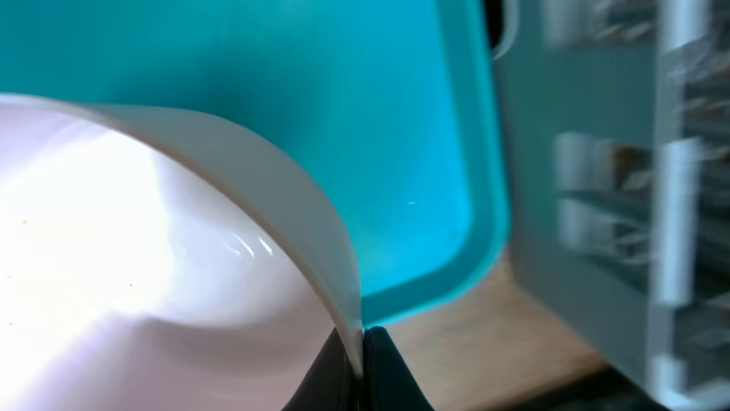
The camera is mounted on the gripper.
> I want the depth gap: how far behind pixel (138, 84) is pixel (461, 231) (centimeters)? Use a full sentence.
Measured from the camera, pixel (461, 231) sits behind pixel (138, 84) by 6.3 centimetres.
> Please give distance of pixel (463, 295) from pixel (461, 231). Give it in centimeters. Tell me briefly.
As the crow flies, pixel (463, 295) to pixel (461, 231) is 4.9 centimetres.
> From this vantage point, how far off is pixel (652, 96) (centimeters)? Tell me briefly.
The picture puts pixel (652, 96) at a depth of 12.3 centimetres.
